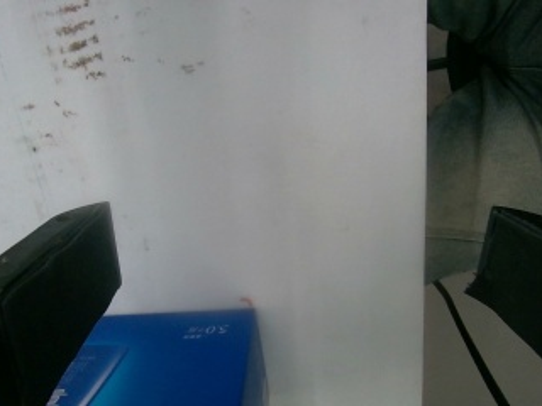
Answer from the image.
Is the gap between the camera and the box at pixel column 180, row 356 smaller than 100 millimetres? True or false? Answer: False
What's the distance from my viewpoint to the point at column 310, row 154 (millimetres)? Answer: 272 millimetres from the camera.
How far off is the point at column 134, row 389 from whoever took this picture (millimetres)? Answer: Estimated at 230 millimetres.
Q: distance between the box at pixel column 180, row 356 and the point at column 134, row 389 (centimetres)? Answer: I'd say 3.8 centimetres.
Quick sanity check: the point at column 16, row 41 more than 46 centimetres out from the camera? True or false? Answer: False
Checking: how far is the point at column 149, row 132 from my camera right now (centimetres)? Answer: Its depth is about 27.0 centimetres.
